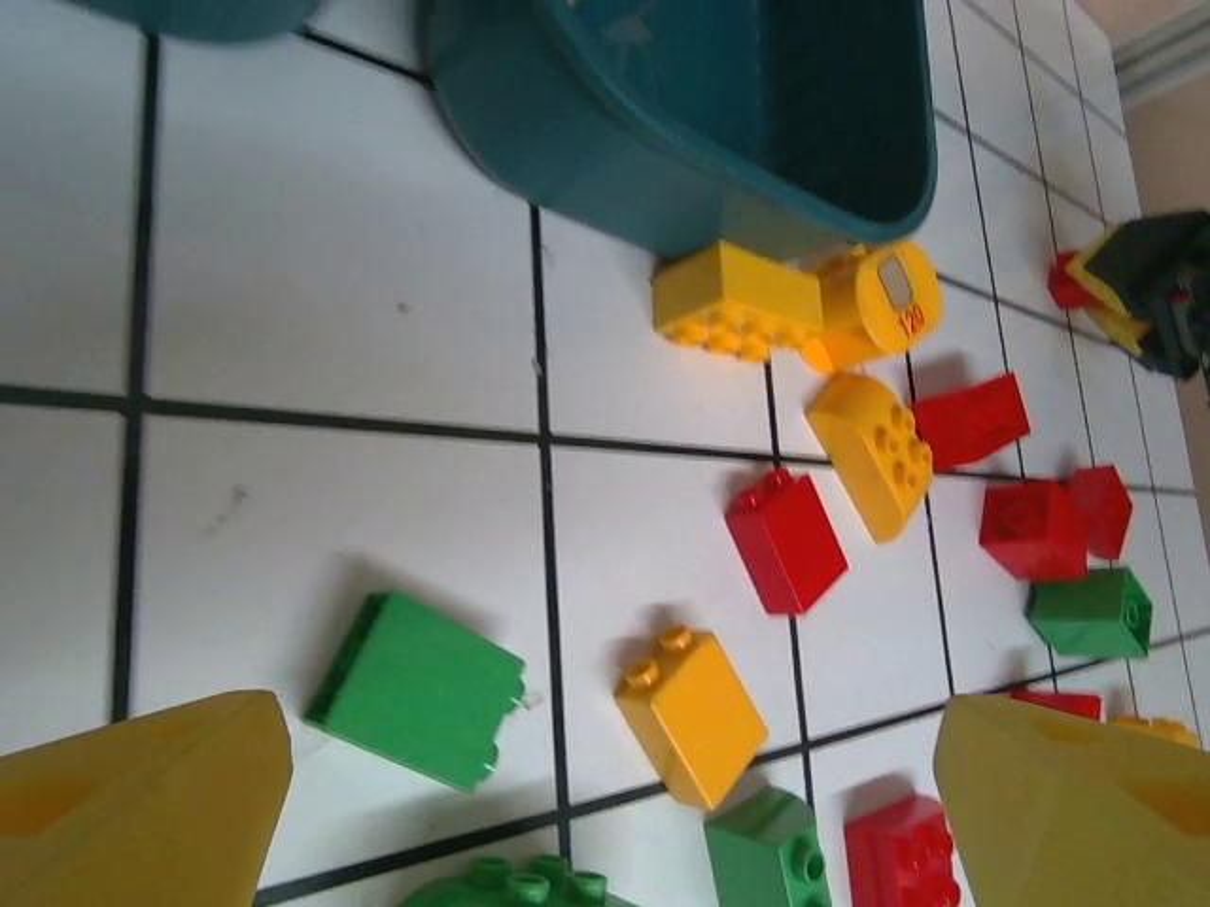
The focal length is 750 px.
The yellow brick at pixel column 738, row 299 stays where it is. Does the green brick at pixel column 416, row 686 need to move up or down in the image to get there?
up
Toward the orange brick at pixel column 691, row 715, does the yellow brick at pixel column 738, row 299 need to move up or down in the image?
down
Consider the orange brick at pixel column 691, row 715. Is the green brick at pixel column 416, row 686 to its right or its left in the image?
left
